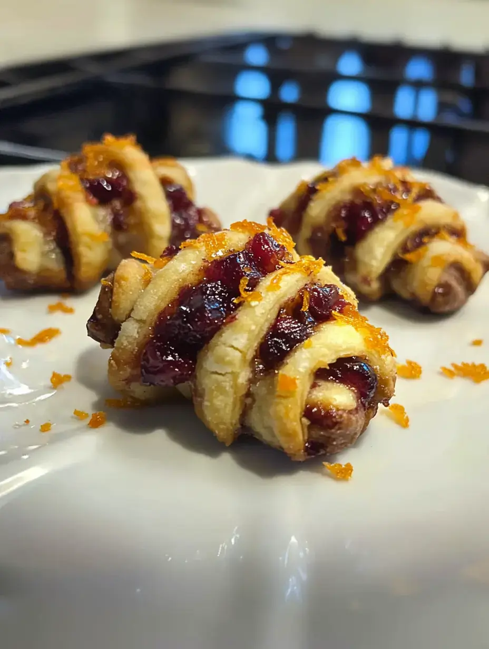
- the baked crescent roll at pixel x=248, y=341 width (real): 0.042 metres
- more distant: the baked crescent roll at pixel x=248, y=341 or the shredded orange peel at pixel x=39, y=337: the shredded orange peel
- the shredded orange peel at pixel x=39, y=337 long side: 0.011 metres
- length (the baked crescent roll at pixel x=248, y=341): 0.061 metres
- true distance the baked crescent roll at pixel x=248, y=341 to the shredded orange peel at pixel x=39, y=337: 0.062 metres
